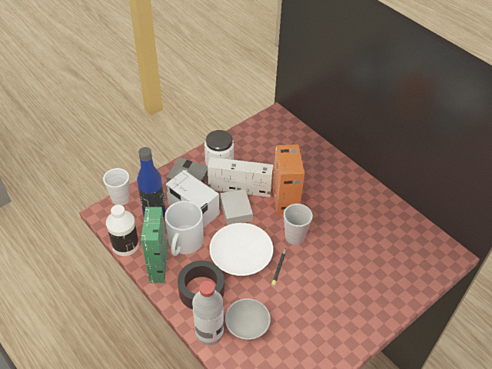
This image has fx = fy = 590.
How far from the camera would you say the bottle at (150, 182) is? Give it in feet. -> Around 4.7 feet
How much distance separates the camera from point (246, 174)? Give it in feet. -> Around 5.0 feet
The bowl at (241, 249) is less than 2 feet from camera, true? Return a boolean. -> False
